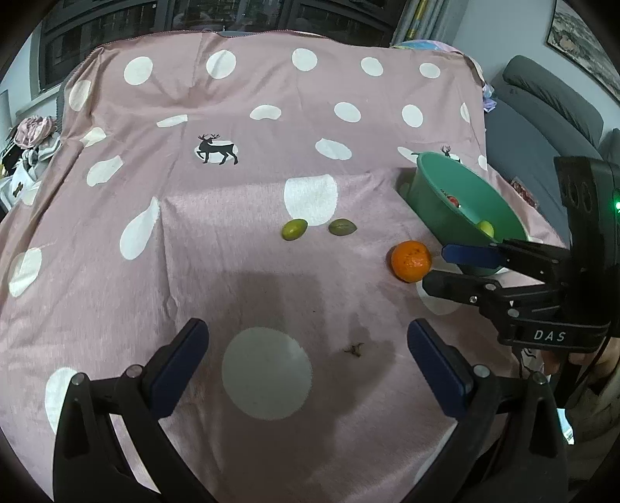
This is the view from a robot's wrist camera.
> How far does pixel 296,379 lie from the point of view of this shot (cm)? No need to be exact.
16
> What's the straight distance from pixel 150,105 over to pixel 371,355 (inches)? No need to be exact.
23
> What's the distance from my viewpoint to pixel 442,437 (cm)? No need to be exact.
11
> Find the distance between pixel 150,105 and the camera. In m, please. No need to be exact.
0.35
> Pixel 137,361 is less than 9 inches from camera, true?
yes
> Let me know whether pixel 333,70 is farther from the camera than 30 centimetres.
yes
